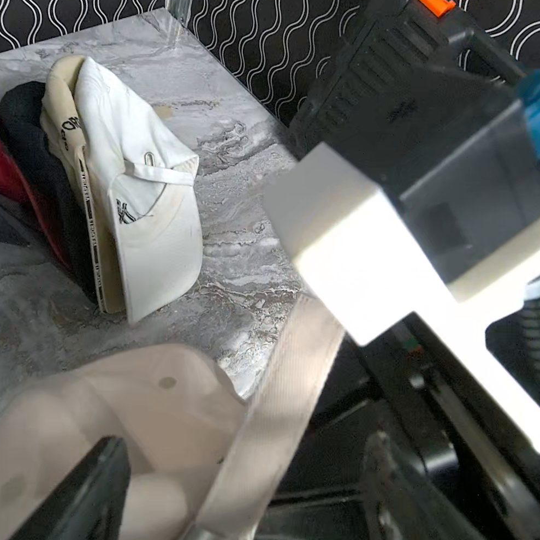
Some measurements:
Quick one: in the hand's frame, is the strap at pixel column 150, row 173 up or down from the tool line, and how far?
1.3 inches down
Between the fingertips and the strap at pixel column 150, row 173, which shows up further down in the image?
The fingertips
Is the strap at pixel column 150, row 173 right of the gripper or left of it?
left
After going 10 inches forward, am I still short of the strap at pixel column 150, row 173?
Yep
